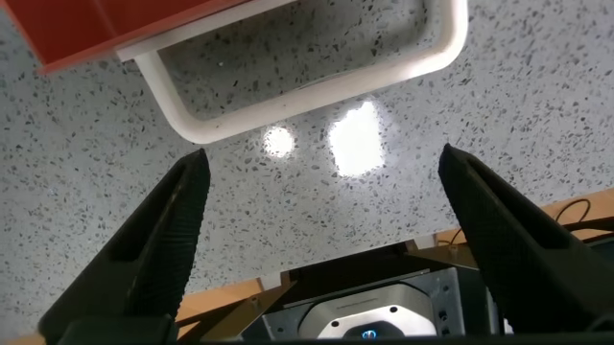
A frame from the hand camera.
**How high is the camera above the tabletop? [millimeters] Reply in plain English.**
The camera is at 184 millimeters.

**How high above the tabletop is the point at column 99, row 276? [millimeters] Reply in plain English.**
Its height is 129 millimeters.

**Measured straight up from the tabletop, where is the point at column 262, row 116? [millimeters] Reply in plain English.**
It's 33 millimeters up.

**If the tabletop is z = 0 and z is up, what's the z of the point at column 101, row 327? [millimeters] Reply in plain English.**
Its height is 142 millimeters.

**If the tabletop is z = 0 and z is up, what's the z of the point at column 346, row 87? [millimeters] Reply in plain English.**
Its height is 33 millimeters.

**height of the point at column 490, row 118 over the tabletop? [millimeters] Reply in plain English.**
It's 0 millimeters up.

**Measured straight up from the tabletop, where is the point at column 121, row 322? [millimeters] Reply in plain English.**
It's 141 millimeters up.

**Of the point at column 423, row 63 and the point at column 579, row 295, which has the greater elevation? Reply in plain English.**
It's the point at column 579, row 295.

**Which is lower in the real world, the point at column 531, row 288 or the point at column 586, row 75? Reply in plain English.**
It's the point at column 586, row 75.

